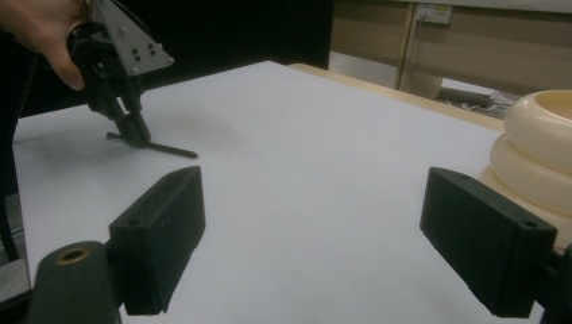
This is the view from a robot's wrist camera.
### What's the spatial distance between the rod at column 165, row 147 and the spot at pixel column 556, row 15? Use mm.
1458mm

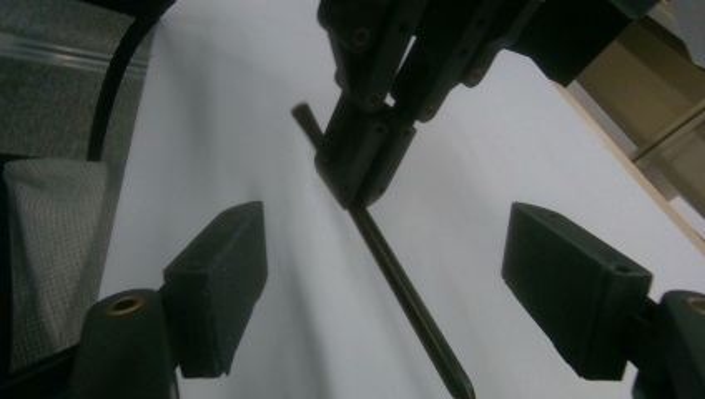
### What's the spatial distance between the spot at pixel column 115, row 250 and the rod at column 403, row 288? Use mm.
121mm

